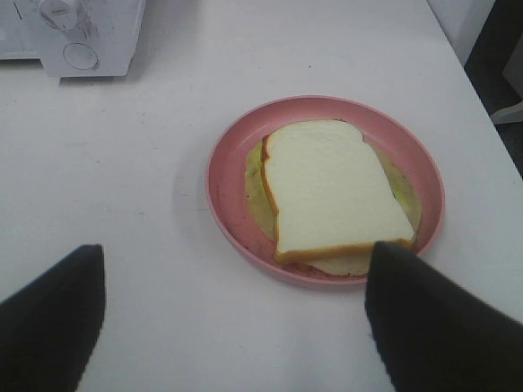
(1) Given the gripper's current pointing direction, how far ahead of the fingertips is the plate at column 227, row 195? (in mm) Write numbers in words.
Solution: Two hundred eighty-four millimetres.
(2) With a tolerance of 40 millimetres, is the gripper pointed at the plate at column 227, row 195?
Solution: Nope.
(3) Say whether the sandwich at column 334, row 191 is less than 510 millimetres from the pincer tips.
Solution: Yep.
